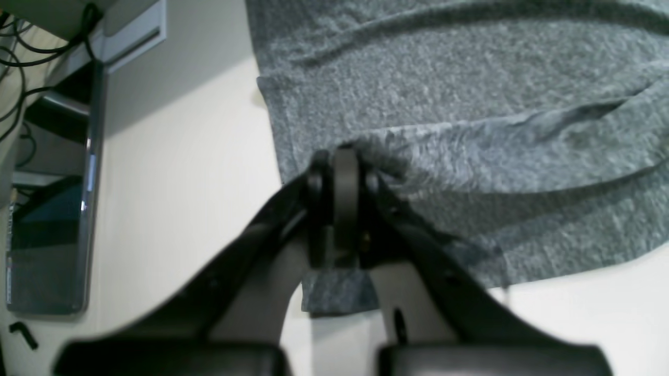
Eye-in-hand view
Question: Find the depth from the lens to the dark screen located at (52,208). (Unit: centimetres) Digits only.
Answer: 38.7

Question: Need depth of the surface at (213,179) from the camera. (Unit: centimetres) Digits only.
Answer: 28.7

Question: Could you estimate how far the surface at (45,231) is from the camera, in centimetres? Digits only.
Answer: 38.4

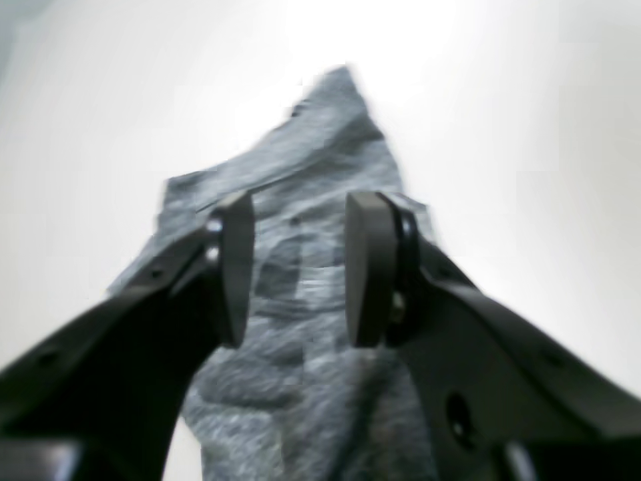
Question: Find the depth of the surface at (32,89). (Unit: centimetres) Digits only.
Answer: 28.0

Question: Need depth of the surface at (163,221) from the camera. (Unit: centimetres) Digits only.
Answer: 22.3

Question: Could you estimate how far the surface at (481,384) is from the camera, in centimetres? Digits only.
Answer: 6.6

